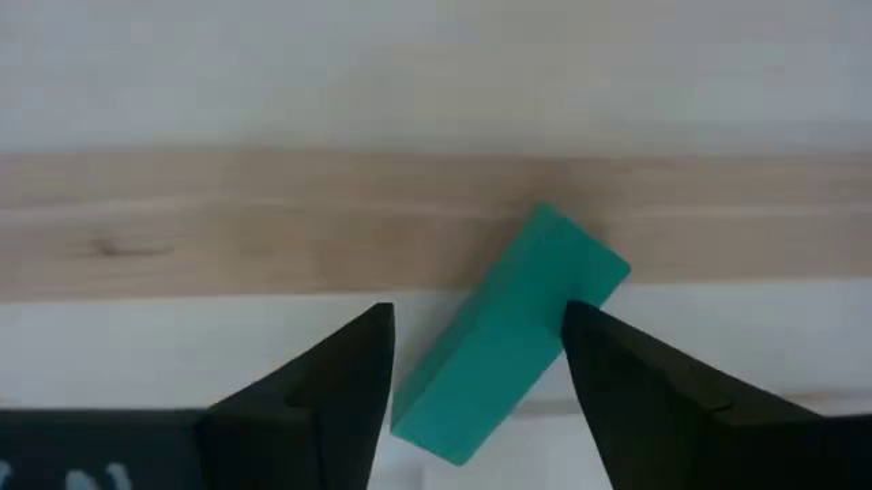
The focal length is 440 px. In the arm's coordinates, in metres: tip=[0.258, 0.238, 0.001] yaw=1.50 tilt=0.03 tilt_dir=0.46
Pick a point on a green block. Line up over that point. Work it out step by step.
Green block: pixel (511, 340)
Going straight down, the gripper lands at: (485, 321)
Gap right in the image ~ 0.006 m
Gap up in the image ~ -0.006 m
Image right, in the arm's axes = (cos(yaw), sin(yaw)) = (cos(1.50), sin(1.50)) = (0.071, 0.997)
Image up, in the arm's axes = (-sin(yaw), cos(yaw)) = (-0.997, 0.071)
Move = gap right * image right + gap up * image up = 0.006 * (0.071, 0.997) + (-0.006) * (-0.997, 0.071) = (0.006, 0.006) m
Target = tip + move = (0.258, 0.238) + (0.006, 0.006) = (0.264, 0.244) m
Distance to move = sqrt(0.006**2 + 0.006**2) = 0.008 m
Already lined up (within 0.02 m)? 0.008 < 0.02, so yes
